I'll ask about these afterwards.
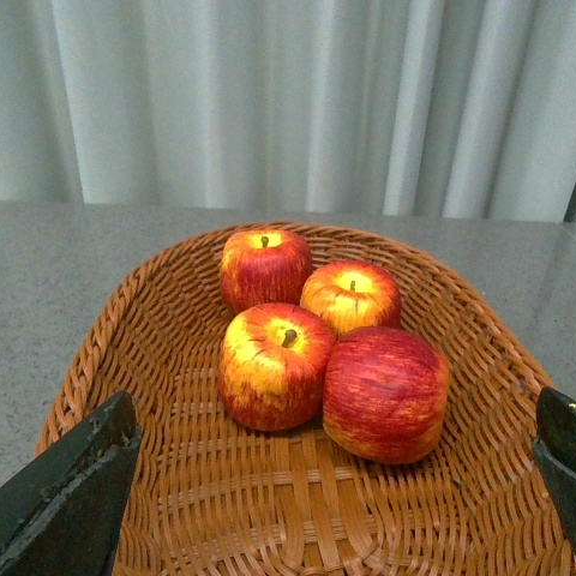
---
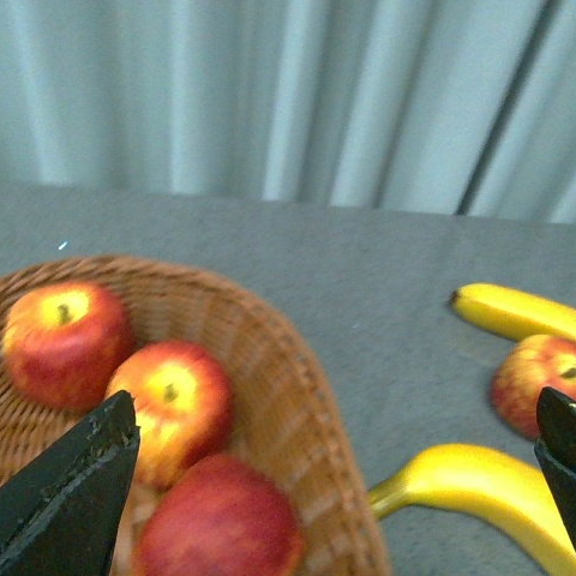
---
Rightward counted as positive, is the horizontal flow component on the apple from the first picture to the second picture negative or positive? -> Negative
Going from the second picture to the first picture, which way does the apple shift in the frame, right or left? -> Right
